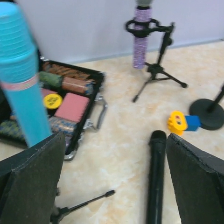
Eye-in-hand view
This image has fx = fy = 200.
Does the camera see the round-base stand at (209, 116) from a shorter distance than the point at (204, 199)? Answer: no
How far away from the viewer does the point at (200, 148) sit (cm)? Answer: 53.5cm from the camera.
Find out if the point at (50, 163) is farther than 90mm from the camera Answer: yes
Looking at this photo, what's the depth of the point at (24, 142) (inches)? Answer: 18.6in or so.
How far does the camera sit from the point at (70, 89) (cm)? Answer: Close to 58.7cm.
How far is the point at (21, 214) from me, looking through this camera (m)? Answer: Roughly 0.083m from the viewpoint.
